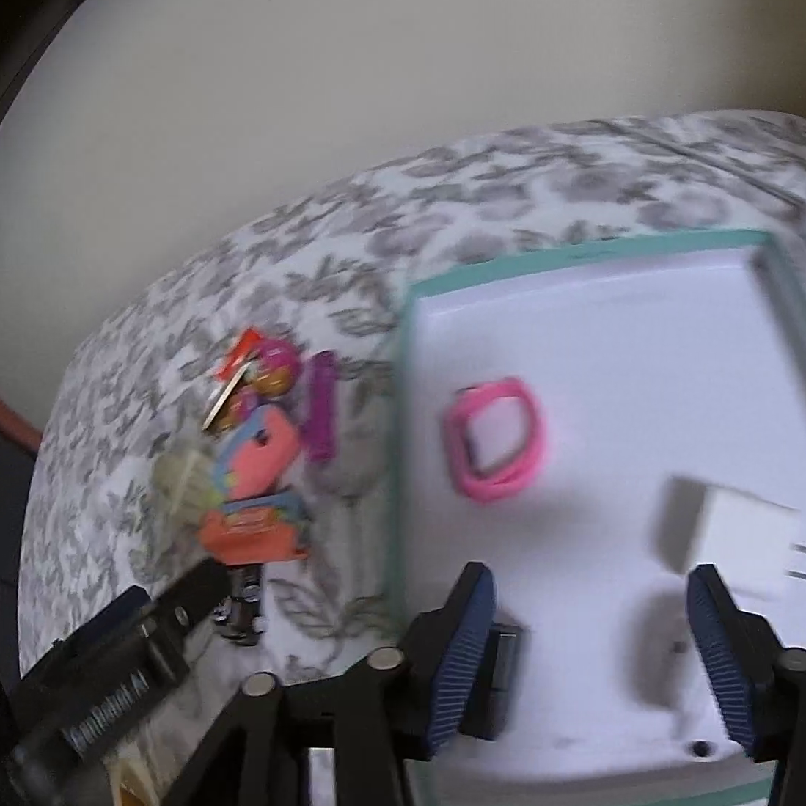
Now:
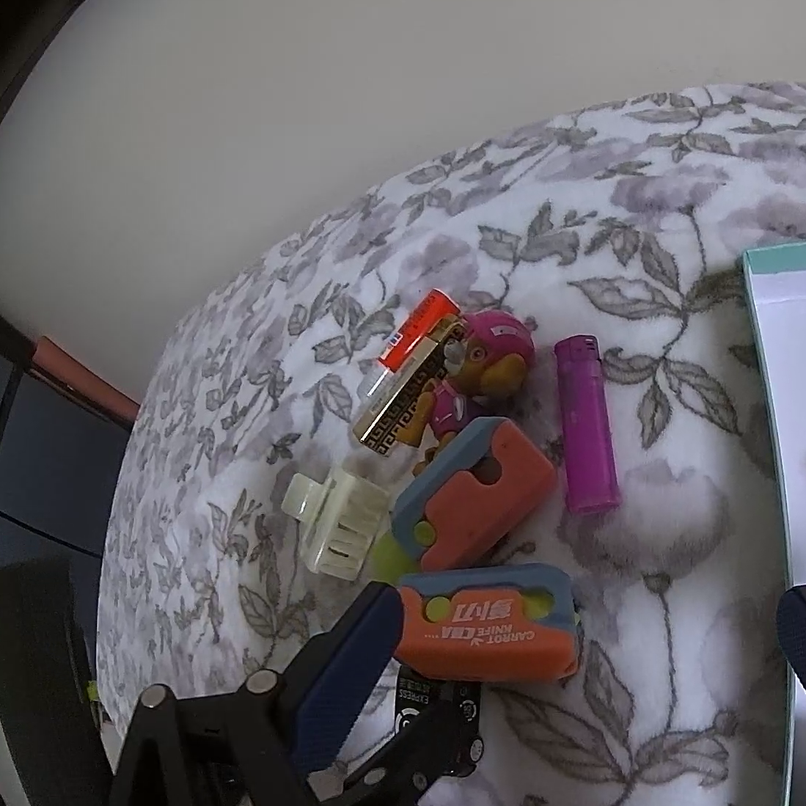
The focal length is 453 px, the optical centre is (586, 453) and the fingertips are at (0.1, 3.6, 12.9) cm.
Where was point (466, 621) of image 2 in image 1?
[242, 523]
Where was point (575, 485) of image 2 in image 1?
[312, 444]
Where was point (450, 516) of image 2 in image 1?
[243, 468]
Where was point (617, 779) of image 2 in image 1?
[331, 635]
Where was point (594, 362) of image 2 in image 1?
[328, 368]
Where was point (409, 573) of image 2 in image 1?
[220, 504]
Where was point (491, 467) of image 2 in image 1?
[264, 436]
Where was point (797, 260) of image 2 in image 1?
[449, 283]
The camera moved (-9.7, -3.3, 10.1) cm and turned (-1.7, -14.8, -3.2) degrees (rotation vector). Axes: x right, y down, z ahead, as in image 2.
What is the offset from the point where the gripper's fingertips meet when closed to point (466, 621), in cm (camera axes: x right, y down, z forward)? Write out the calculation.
In image 1: (242, 523)
Lens distortion: significant, but it mostly cancels in the depth
Corrected for the turn = (242, 523) rotated by (1.7, 14.8, 3.2) degrees = (398, 487)
Shift in y = 487 − 621 = -134 px
Pixels from centre = 487 − 453 = 34 px
Depth = (focal length × move down − pixels from centre × move ahead) / shift = (453 × (-3.3) − 34 × 10.1) / (-134) = (-1494.9 − 343.4) / (-134) = -1838.3 / (-134) = 13.7 cm
Right of the camera ≈ -3.9 cm
Down from the camera ≈ 5.5 cm
Offset = (right, down, depth) − fingertips = (-3.9, 5.5, 13.7) − (0.1, 3.6, 12.9) = (-4.0, 1.9, 0.8) cm
Would the fingertips close on that exact spot? no
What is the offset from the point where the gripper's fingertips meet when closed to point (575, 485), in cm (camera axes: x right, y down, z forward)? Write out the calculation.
In image 1: (312, 444)
Lens distortion: too large to triangulate
Depth ≈ 17.4 cm
Right of the camera = (x − centre x) × depth / focal length = (575 − 586) × 17.4 / 453 = -0.4 cm
Down from the camera = (y − centre y) × depth / focal length = (485 − 453) × 17.4 / 453 = 1.2 cm
Offset = (right, down, depth) − fingertips = (-0.4, 1.2, 17.4) − (0.1, 3.6, 12.9) = (-0.5, -2.4, 4.5) cm
Would the fingertips close on that exact spot? no
